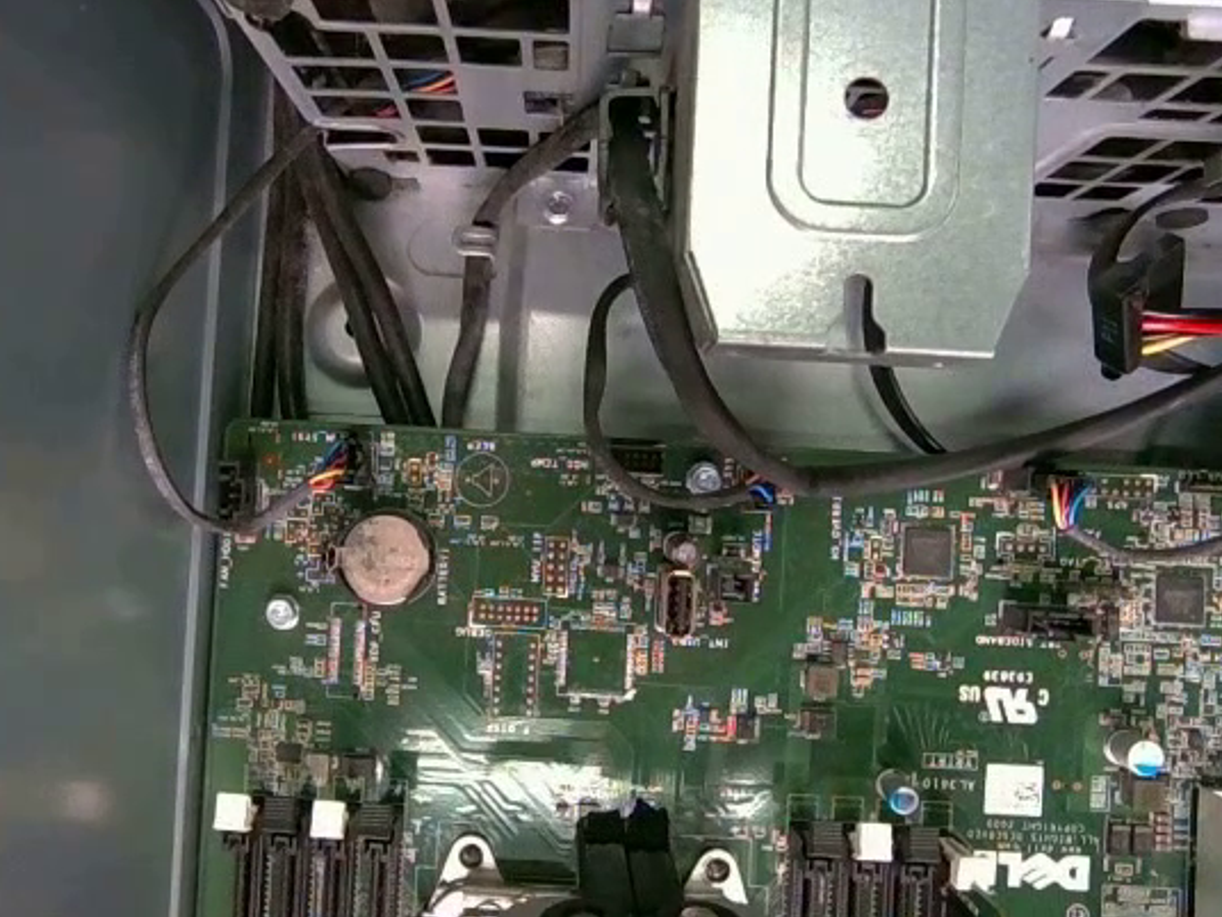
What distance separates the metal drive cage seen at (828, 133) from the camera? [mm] Its depth is about 125 millimetres.
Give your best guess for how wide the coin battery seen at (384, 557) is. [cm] Approximately 2.2 centimetres.
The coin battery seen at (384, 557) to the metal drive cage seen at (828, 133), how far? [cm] Around 12.6 centimetres, point to point.
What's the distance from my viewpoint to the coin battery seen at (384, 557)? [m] Around 0.200 metres.
